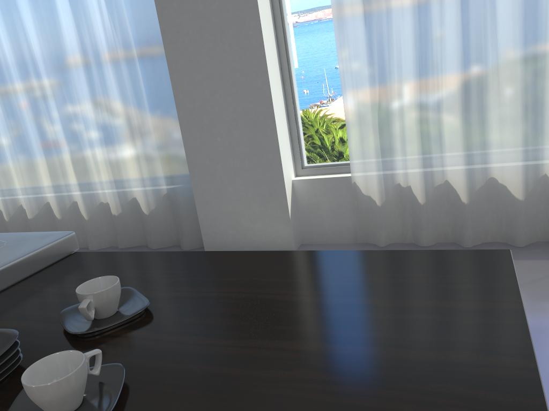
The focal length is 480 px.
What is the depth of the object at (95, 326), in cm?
89.0
